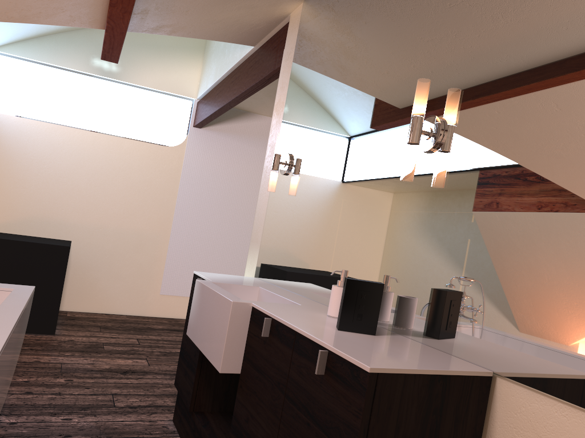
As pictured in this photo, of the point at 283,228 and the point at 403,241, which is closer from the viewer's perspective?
the point at 403,241

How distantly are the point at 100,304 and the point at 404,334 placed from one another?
4602 millimetres

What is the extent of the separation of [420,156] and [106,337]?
12.0 feet

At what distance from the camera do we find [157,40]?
221 inches

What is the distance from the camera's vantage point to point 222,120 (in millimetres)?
5901

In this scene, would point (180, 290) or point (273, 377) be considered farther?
point (180, 290)

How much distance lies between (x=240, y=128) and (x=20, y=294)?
12.9ft

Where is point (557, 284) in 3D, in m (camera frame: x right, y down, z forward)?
(0.60, 0.10, 1.14)

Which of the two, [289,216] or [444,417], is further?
[289,216]

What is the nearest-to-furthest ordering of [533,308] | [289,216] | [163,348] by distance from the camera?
[533,308]
[289,216]
[163,348]

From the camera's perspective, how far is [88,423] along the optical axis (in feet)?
8.74

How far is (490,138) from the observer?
1412mm

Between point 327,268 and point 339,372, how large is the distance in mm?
939

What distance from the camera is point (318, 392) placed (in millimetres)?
1334

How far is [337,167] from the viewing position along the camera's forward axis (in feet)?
7.32

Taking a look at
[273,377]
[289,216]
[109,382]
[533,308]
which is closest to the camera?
[533,308]

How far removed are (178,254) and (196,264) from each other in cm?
24

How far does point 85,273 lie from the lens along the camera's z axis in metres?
5.41

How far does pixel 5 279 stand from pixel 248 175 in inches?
112

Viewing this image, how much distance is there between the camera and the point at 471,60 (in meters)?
1.55

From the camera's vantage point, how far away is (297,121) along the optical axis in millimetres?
2767

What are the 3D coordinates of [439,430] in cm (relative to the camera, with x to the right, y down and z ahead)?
(36, 46, 123)

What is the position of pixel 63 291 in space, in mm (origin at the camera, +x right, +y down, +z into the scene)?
(-2416, 549, 5345)
